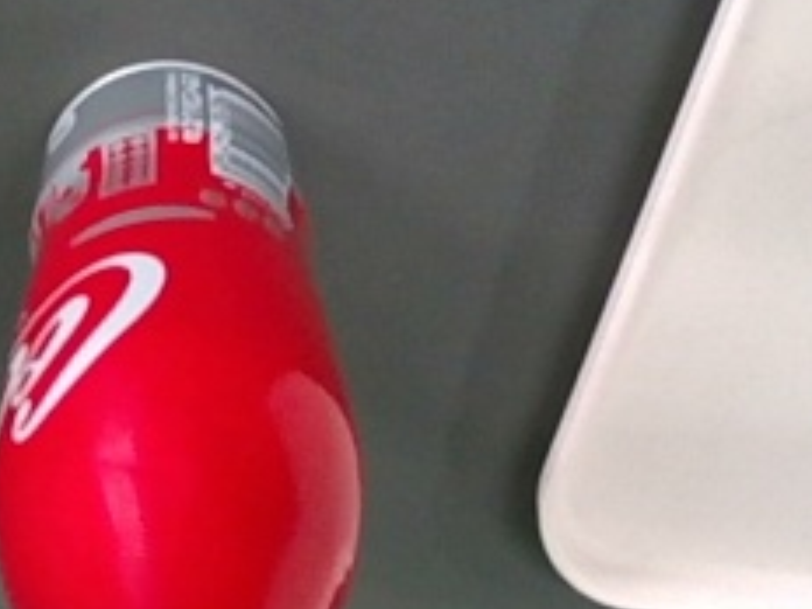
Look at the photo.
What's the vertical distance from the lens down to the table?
25.9 cm
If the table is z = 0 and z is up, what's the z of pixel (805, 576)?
0.0 cm
